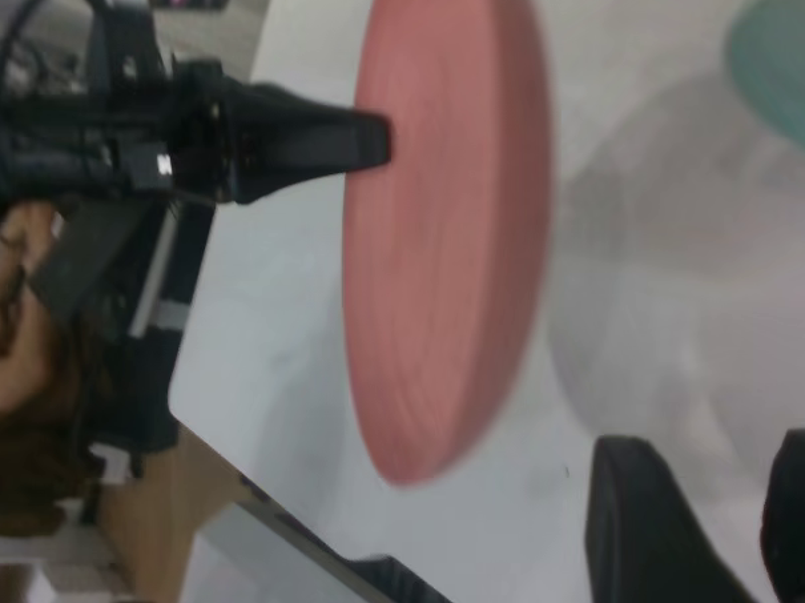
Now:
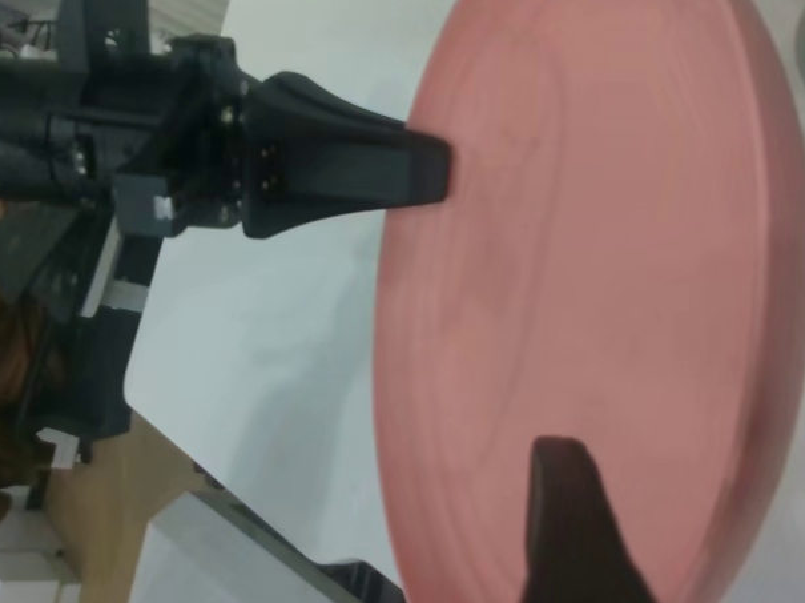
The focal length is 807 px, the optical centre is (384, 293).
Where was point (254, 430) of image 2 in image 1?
[290, 440]
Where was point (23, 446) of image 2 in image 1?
[75, 461]
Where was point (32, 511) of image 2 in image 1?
[85, 525]
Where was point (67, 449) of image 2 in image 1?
[118, 463]
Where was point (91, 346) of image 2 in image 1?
[139, 364]
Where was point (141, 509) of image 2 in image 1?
[189, 521]
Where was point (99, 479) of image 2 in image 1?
[148, 493]
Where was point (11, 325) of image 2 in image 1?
[63, 344]
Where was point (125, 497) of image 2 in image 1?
[174, 510]
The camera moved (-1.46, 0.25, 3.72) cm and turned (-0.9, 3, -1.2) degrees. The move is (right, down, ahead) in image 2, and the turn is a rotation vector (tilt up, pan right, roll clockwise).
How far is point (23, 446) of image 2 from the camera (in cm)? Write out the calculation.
Match in image 1: (75, 461)
Lens distortion: small
Without the rotation = (75, 461) rotated by (0.9, -3, 1.2) degrees = (23, 444)
Shift in y = 444 - 446 = -2 px, too small to triangulate
Depth by eye ~ 195.4 cm
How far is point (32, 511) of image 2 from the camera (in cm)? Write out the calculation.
Match in image 1: (85, 525)
Lens distortion: small
Without the rotation = (85, 525) rotated by (0.9, -3, 1.2) degrees = (33, 509)
Shift in y = 509 - 511 = -2 px, too small to triangulate
Depth by eye ~ 283.0 cm
